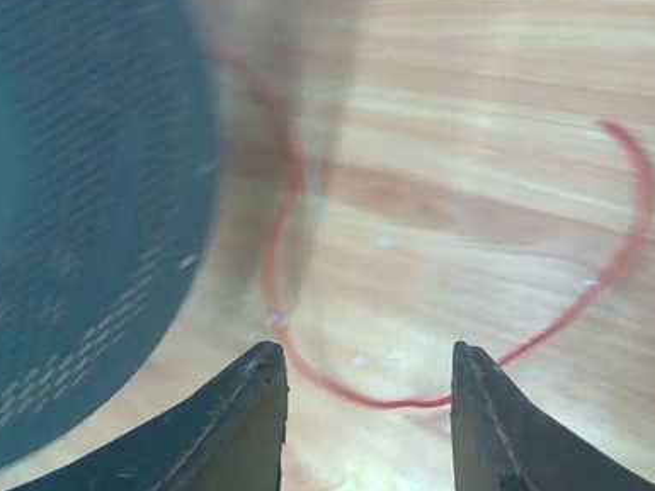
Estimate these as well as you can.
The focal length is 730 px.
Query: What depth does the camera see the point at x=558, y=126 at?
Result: Approx. 20.3 centimeters
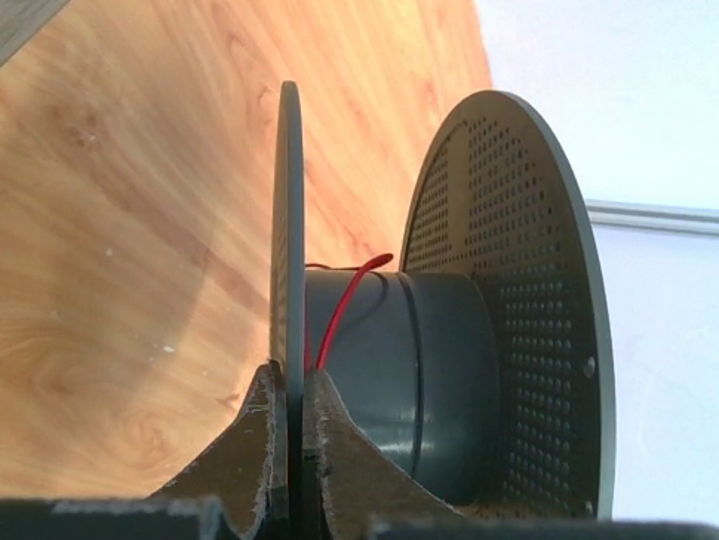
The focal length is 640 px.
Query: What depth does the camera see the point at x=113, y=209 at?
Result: Approx. 28.6 centimeters
